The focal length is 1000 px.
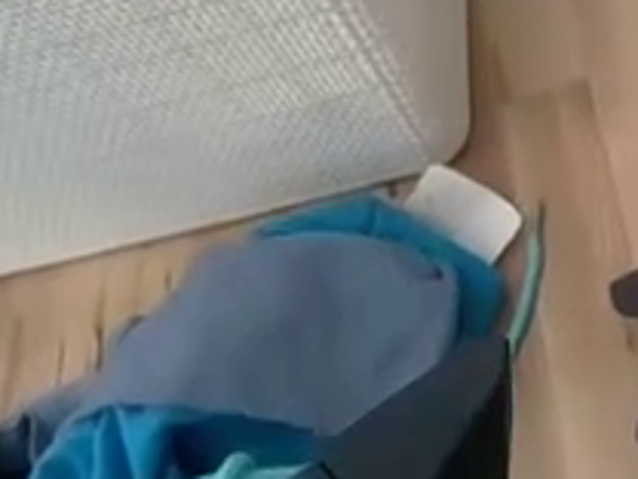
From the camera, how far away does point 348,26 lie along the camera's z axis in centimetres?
37.7

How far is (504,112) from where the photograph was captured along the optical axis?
0.468 metres

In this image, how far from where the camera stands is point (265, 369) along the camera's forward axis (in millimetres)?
389

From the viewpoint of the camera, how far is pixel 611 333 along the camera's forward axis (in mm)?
385

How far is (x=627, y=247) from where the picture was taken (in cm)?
40.0

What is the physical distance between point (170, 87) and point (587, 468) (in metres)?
0.220

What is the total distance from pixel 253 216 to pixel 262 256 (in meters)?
0.096

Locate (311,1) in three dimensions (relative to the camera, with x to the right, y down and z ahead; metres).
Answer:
(-0.002, -0.086, 0.367)

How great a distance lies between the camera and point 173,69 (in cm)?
40.4

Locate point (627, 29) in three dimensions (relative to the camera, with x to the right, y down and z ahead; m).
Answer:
(0.147, -0.102, 0.459)

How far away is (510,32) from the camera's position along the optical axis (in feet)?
1.619

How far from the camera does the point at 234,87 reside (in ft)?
1.361

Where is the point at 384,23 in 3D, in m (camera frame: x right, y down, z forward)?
(0.026, -0.083, 0.387)

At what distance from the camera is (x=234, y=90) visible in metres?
0.415

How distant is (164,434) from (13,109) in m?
0.145

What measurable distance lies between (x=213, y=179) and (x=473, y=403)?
0.393 m

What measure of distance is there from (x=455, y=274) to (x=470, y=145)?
9.1 centimetres
